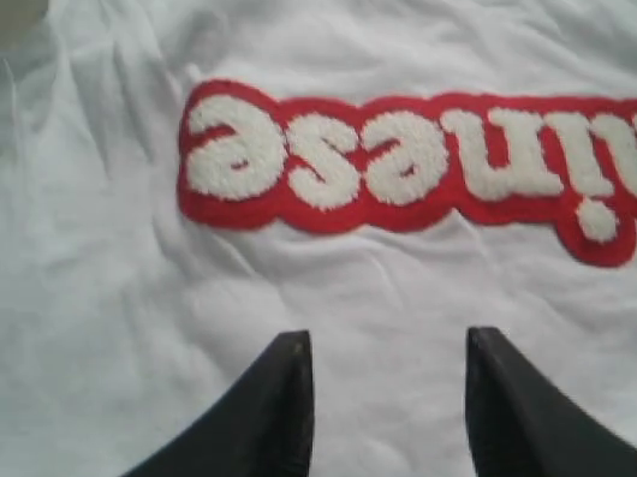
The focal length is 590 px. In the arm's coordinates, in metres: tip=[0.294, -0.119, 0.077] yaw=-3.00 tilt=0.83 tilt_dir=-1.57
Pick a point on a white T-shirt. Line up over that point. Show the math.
White T-shirt: pixel (353, 216)
Going straight down, the gripper lands at: (340, 432)
Offset right in the picture ≈ 0.002 m
Offset up in the picture ≈ 0.087 m
Picture right, in the arm's axes = (cos(yaw), sin(yaw)) = (cos(-3.00), sin(-3.00)) = (-0.990, -0.141)
Picture up, in the arm's axes = (-sin(yaw), cos(yaw)) = (0.141, -0.990)
Move = offset right × picture right + offset up × picture up = 0.002 × (-0.990, -0.141) + 0.087 × (0.141, -0.990) = (0.010, -0.086) m
Target = tip + move = (0.294, -0.119) + (0.010, -0.086) = (0.304, -0.205) m
Distance to move = √(0.010² + (-0.086)²) = 0.087 m
Lined up before the move (within 0.02 m)? 0.087 ≥ 0.02, so no
